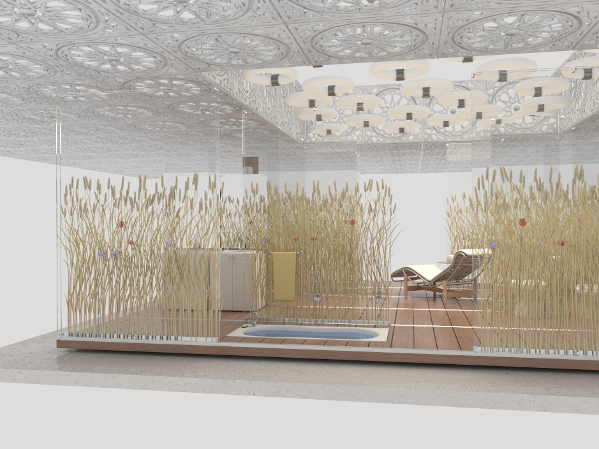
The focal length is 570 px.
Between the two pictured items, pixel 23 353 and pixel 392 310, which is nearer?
pixel 23 353

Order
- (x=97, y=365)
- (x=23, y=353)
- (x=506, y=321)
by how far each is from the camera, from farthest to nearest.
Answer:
(x=23, y=353), (x=97, y=365), (x=506, y=321)

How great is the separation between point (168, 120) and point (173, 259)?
1441 mm

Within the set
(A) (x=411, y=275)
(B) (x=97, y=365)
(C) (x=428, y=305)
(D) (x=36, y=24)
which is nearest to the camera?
(D) (x=36, y=24)

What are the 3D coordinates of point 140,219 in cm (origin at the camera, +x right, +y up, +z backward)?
(-166, 5, -590)

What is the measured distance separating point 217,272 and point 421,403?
7.81 feet

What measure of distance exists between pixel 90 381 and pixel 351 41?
12.8ft

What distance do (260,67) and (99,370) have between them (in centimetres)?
334

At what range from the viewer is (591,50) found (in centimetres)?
590

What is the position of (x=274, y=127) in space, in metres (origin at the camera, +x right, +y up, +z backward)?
(-0.30, 1.18, -6.89)

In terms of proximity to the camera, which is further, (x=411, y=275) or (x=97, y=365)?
(x=411, y=275)

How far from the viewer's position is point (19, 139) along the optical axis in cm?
1061

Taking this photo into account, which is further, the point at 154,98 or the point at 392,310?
the point at 392,310

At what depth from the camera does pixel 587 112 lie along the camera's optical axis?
505 cm

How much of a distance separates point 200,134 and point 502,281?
10.7 ft

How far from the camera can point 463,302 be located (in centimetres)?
844

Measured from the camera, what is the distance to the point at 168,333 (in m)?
5.85

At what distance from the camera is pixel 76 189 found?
19.8ft

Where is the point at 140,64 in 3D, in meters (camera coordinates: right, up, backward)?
(-1.58, 1.59, -5.62)

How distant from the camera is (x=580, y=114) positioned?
5060mm

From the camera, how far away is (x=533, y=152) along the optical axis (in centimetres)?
514

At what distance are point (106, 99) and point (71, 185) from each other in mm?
988

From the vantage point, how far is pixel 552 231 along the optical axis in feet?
16.8
